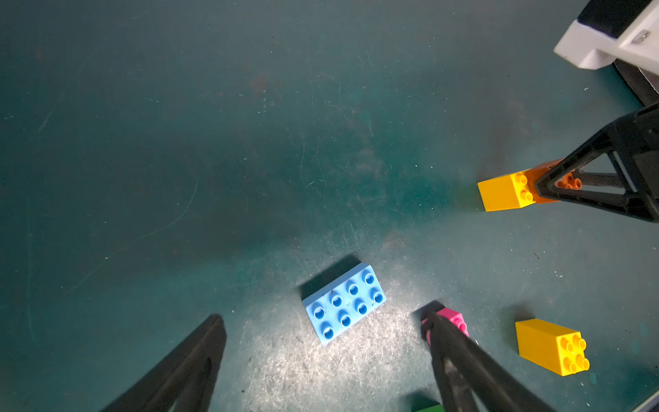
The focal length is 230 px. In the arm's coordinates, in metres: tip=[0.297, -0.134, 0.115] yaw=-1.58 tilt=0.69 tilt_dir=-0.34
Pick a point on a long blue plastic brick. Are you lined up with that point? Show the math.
Long blue plastic brick: at (337, 306)
Going straight down, the gripper lands at: (295, 287)
Offset right in the picture ≈ 0.030 m
Offset up in the picture ≈ -0.012 m
Picture right, in the arm's axes = (cos(yaw), sin(yaw)) = (cos(-1.58), sin(-1.58)) = (-0.009, -1.000)
Picture up, in the arm's axes = (-sin(yaw), cos(yaw)) = (1.000, -0.009)
Move = offset right × picture right + offset up × picture up = 0.030 × (-0.009, -1.000) + (-0.012) × (1.000, -0.009) = (-0.012, -0.030) m
Goal = tip + move = (0.297, -0.134) + (-0.012, -0.030) = (0.285, -0.164) m
Length of the move = √((-0.012)² + (-0.030)²) = 0.032 m
Lined up (within 0.02 m)? 0.032 ≥ 0.02, so no
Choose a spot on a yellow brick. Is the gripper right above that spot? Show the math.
Yellow brick: at (552, 345)
Going straight down, the gripper lands at: (295, 287)
Offset right in the picture ≈ 0.235 m
Offset up in the picture ≈ -0.054 m
Picture right, in the arm's axes = (cos(yaw), sin(yaw)) = (cos(-1.58), sin(-1.58)) = (-0.009, -1.000)
Picture up, in the arm's axes = (-sin(yaw), cos(yaw)) = (1.000, -0.009)
Move = offset right × picture right + offset up × picture up = 0.235 × (-0.009, -1.000) + (-0.054) × (1.000, -0.009) = (-0.056, -0.235) m
Goal = tip + move = (0.297, -0.134) + (-0.056, -0.235) = (0.241, -0.369) m
Length of the move = √((-0.056)² + (-0.235)²) = 0.242 m
Lined up (within 0.02 m)? 0.242 ≥ 0.02, so no
